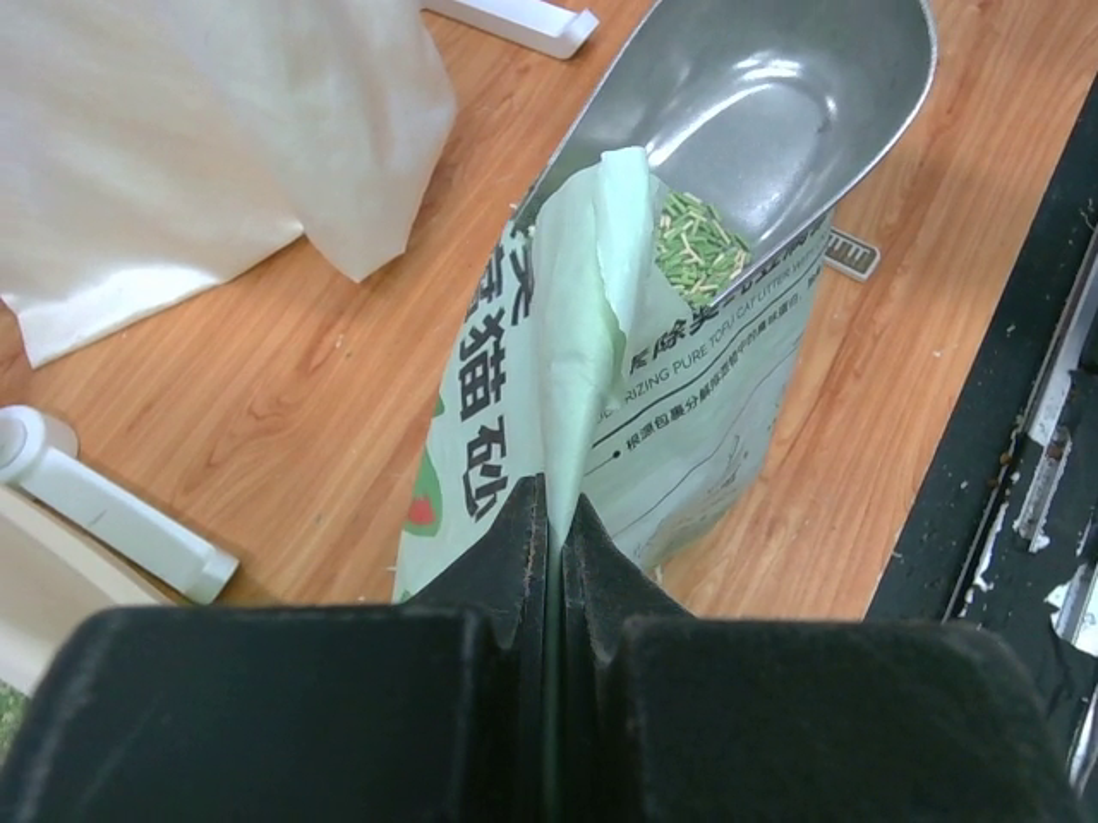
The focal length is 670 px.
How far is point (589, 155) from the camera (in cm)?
20.1
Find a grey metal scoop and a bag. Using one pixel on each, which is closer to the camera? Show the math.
Grey metal scoop: pixel (764, 103), depth: about 21.2 cm
Bag: pixel (180, 136), depth: about 37.7 cm
Compare the depths: 21.2 < 37.7
Answer: grey metal scoop
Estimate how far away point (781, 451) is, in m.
0.374
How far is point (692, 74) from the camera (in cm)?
20.9
